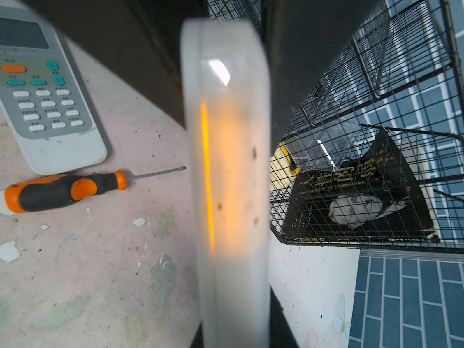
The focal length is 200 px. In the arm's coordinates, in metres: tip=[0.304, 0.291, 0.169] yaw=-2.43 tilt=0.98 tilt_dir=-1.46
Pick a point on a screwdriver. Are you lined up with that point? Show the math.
Screwdriver: at (47, 193)
Spot straight below the gripper: (142, 267)
Gap right in the picture ≈ -0.084 m
Gap up in the picture ≈ 0.058 m
Picture right, in the arm's axes = (cos(yaw), sin(yaw)) = (cos(-2.43), sin(-2.43)) = (-0.757, -0.653)
Picture up, in the arm's axes = (-sin(yaw), cos(yaw)) = (0.653, -0.757)
Move = gap right × picture right + gap up × picture up = -0.084 × (-0.757, -0.653) + 0.058 × (0.653, -0.757) = (0.101, 0.011) m
Target = tip + move = (0.304, 0.291) + (0.101, 0.011) = (0.405, 0.302) m
Length of the move = √(0.101² + 0.011²) = 0.102 m
Lined up (within 0.02 m)? 0.102 ≥ 0.02, so no
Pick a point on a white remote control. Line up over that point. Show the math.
White remote control: at (16, 42)
Spot straight below the gripper: (142, 267)
Gap right in the picture ≈ -0.123 m
Gap up in the picture ≈ 0.171 m
Picture right, in the arm's axes = (cos(yaw), sin(yaw)) = (cos(-2.43), sin(-2.43)) = (-0.757, -0.653)
Picture up, in the arm's axes = (-sin(yaw), cos(yaw)) = (0.653, -0.757)
Move = gap right × picture right + gap up × picture up = -0.123 × (-0.757, -0.653) + 0.171 × (0.653, -0.757) = (0.205, -0.049) m
Target = tip + move = (0.304, 0.291) + (0.205, -0.049) = (0.509, 0.242) m
Length of the move = √(0.205² + (-0.049)²) = 0.211 m
Lined up already (within 0.02 m)? 0.211 ≥ 0.02, so no
